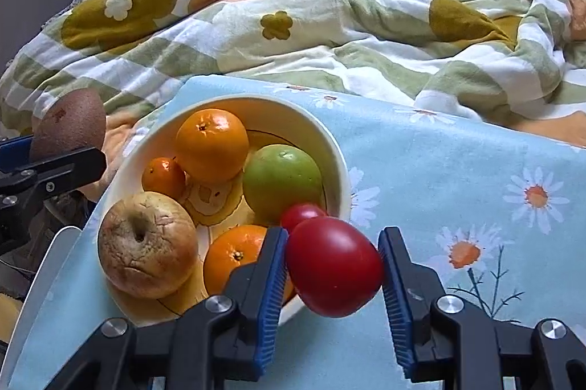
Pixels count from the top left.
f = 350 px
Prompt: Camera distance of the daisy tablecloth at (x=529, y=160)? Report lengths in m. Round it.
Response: 0.25m

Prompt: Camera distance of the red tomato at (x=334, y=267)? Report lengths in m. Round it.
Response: 0.10m

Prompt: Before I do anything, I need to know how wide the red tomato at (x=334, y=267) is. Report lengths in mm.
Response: 28mm

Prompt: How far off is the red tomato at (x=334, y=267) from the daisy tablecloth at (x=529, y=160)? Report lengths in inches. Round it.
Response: 9in

